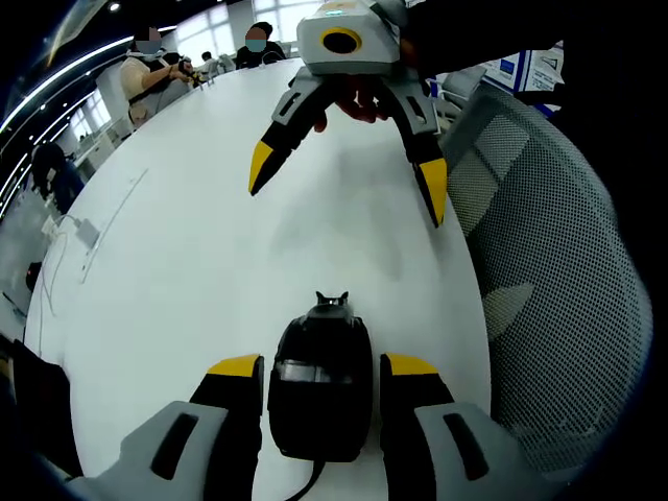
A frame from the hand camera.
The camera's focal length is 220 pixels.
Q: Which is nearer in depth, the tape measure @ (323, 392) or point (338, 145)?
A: the tape measure @ (323, 392)
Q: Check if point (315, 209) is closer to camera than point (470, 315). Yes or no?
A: no
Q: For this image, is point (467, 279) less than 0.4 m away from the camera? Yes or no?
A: yes
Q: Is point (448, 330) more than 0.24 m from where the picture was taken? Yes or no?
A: no
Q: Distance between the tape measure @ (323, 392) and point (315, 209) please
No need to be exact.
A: 0.20 m
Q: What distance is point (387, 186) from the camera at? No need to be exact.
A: 0.26 m
